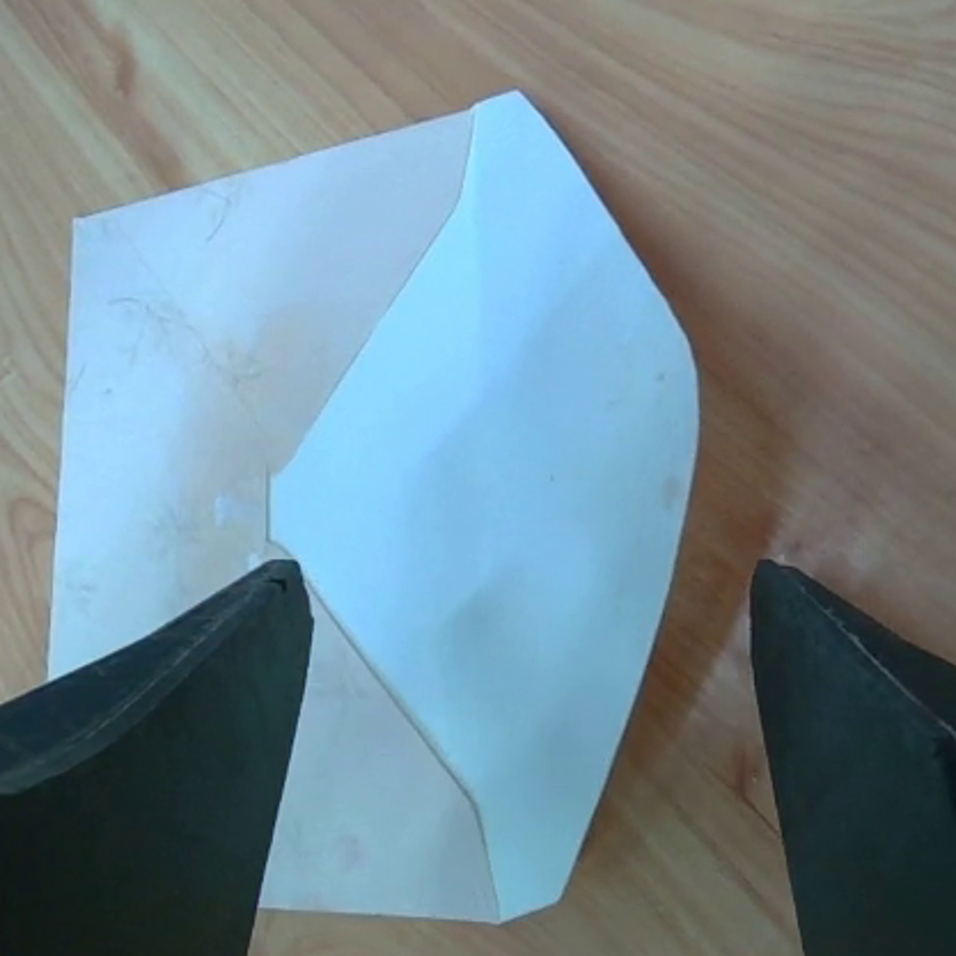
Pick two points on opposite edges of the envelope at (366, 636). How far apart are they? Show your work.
Real span ≈ 16.0 cm
Opposite edges: (350, 910), (397, 132)
Span in pixels = √((397 − 350)² + (910 − 132)²) = 779 px
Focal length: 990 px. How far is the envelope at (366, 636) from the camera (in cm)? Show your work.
Depth = focal length × real span / span in pixels = 990 × 16.0 / 779 = 20.3 cm
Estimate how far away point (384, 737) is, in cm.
19.1
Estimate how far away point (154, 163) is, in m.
0.24
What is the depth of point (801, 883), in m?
0.12
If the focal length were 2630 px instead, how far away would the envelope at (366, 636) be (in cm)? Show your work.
Depth = focal length × real span / span in pixels = 2630 × 16.0 / 779 = 54.0 cm
